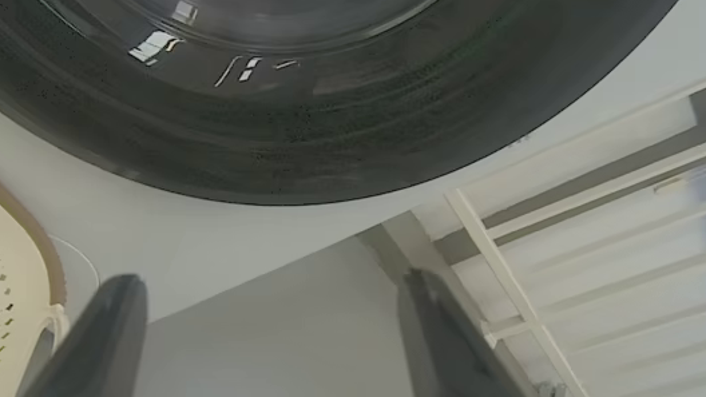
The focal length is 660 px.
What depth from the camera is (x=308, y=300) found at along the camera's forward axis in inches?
49.28

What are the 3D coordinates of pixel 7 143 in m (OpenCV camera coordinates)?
(-0.257, -0.041, 0.461)

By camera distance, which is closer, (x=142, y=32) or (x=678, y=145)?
(x=142, y=32)

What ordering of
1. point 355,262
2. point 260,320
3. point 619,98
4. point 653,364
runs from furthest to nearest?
point 653,364 → point 355,262 → point 260,320 → point 619,98

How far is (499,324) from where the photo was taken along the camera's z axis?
2033 millimetres

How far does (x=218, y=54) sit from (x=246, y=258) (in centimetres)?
19.1

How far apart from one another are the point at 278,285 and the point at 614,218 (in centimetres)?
106.8

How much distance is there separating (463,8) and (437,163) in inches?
3.80

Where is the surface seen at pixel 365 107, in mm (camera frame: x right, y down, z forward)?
(7, -56, 419)

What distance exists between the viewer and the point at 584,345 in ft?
6.943

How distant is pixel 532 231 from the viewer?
1.871 meters

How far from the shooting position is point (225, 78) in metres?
0.417

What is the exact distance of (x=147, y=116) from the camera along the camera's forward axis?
16.21 inches

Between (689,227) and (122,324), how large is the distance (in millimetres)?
1974

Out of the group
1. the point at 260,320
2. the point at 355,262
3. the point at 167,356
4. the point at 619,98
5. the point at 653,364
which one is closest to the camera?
the point at 619,98

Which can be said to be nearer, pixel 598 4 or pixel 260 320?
pixel 598 4

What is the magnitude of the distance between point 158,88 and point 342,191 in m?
0.138

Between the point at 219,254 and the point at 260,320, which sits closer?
the point at 219,254

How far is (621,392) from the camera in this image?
224.9 cm

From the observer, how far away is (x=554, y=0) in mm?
380

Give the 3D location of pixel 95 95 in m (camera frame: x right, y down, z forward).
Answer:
(-0.162, -0.065, 0.400)

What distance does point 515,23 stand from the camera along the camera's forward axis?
0.390m

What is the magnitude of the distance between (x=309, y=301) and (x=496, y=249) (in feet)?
2.429
